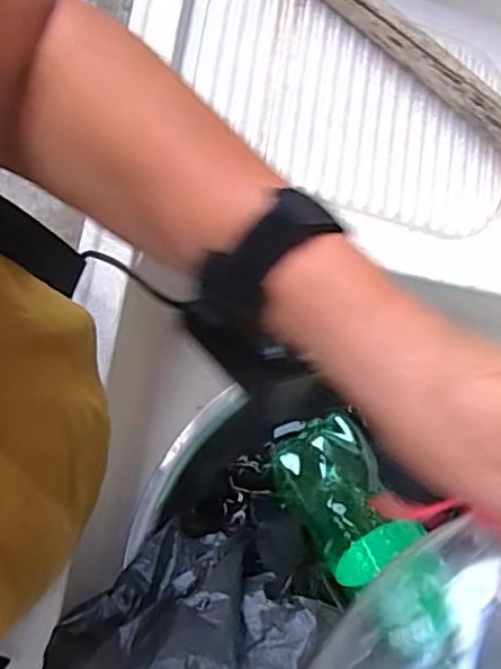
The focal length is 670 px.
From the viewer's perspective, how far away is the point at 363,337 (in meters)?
0.236

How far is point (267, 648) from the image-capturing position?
1.535 ft

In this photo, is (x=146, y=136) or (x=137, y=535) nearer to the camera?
(x=146, y=136)

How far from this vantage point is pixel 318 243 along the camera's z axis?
0.820ft

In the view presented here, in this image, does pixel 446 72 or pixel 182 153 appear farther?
pixel 446 72

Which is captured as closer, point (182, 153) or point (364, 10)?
point (182, 153)

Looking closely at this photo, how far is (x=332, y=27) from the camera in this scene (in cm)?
67.3

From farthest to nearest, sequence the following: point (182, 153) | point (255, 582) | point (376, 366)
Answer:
point (255, 582)
point (182, 153)
point (376, 366)

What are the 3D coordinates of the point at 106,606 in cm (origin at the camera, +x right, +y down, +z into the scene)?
(-10.4, 19.7, 47.3)

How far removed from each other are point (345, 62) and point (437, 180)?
0.494ft

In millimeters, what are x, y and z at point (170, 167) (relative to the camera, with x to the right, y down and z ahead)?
(-31, -65, 265)

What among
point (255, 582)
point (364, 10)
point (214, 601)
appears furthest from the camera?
point (364, 10)

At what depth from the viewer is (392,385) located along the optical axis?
228 mm

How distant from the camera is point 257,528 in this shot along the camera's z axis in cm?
62.0

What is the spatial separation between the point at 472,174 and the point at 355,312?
514 mm

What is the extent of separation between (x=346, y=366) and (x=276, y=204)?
6.8 centimetres

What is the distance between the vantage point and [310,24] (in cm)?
67.2

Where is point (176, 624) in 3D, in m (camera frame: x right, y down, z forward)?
(-0.051, 0.200, 0.449)

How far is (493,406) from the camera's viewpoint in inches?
8.46

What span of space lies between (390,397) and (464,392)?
0.081 ft

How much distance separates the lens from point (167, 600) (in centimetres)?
47.1

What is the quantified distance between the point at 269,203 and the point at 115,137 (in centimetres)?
6.7

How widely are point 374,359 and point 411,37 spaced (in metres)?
0.531
